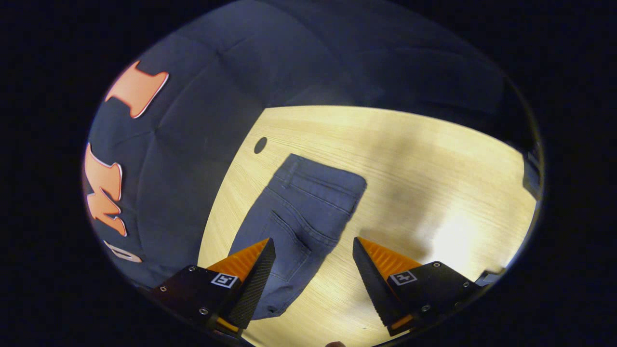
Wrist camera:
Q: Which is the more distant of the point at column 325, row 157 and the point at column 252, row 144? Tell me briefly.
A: Looks like the point at column 252, row 144.
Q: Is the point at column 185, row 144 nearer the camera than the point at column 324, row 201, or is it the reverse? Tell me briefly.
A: That's the point at column 324, row 201.
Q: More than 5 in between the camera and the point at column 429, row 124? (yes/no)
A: Yes
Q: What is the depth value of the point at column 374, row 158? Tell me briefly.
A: I'd estimate 8.0 in.
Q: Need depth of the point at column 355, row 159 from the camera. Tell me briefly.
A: I'd say 8.7 in.
